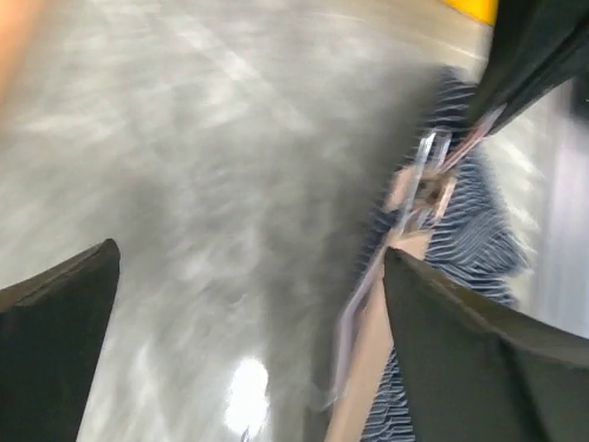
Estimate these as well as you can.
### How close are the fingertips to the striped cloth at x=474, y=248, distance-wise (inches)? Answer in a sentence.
The Euclidean distance from the gripper fingertips to the striped cloth is 11.8 inches.

